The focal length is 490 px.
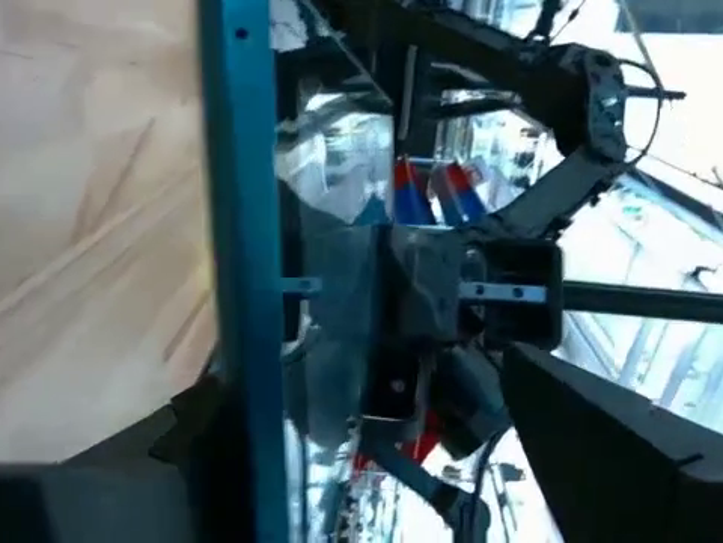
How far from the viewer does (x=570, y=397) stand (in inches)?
3.12

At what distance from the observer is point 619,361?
3.27 metres

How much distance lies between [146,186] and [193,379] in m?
0.21

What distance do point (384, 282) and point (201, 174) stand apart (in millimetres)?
262

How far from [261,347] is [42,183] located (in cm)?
19.4

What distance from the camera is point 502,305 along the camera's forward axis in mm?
260

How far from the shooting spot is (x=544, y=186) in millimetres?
420

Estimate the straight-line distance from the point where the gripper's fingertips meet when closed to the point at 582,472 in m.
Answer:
0.04

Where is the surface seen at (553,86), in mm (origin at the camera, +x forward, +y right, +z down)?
(487, 190, -183)

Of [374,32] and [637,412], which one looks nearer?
[637,412]

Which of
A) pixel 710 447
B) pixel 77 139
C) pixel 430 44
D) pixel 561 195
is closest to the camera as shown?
pixel 710 447

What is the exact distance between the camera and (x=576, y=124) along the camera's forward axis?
1.609ft

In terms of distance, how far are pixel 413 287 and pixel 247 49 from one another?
184 millimetres

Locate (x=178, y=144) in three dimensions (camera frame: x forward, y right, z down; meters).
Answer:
(0.370, -0.140, -0.097)

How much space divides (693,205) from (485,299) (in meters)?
3.33

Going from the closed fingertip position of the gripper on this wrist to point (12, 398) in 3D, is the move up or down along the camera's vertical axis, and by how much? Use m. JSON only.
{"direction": "down", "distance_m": 0.034}

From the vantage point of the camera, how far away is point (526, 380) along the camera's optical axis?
0.09m

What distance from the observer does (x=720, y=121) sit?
9.632ft

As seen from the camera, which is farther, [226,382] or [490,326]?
[490,326]

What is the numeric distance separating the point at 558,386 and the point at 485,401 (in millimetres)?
251

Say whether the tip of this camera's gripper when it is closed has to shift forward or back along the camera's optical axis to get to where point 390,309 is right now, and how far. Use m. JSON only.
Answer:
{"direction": "forward", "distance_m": 0.133}

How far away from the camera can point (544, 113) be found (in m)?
0.50

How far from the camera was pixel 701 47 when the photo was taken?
2847 mm

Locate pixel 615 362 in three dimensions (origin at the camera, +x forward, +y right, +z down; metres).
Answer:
(3.292, 1.704, 0.614)

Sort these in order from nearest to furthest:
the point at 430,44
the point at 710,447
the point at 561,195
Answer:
1. the point at 710,447
2. the point at 561,195
3. the point at 430,44

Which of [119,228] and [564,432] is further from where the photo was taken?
[119,228]

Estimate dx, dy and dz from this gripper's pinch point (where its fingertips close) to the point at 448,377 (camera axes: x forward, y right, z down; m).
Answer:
(0.214, 0.049, 0.050)
